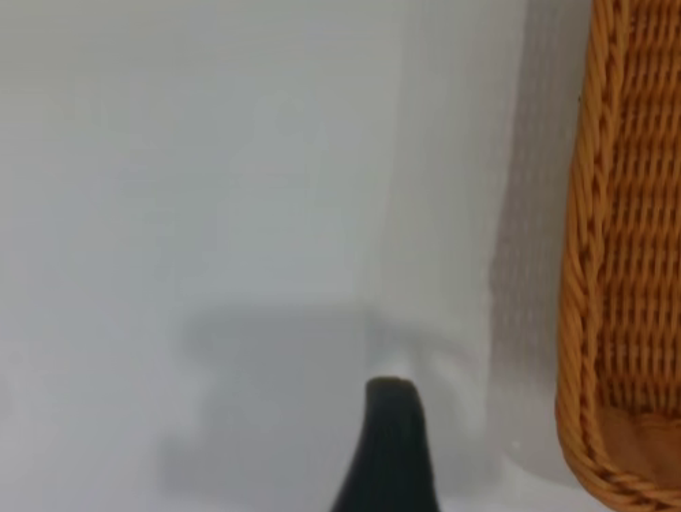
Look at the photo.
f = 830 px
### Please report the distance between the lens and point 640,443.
0.359 m

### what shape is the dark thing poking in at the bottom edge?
tapered, with a blunt rounded tip

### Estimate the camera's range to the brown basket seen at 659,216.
0.415 m

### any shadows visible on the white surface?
Yes, there's a soft grey shadow in the lower part of the image.

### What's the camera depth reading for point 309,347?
0.422 m

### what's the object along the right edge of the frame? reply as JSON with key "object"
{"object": "wicker basket"}

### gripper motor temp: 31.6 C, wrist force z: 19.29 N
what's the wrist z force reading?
19.29 N

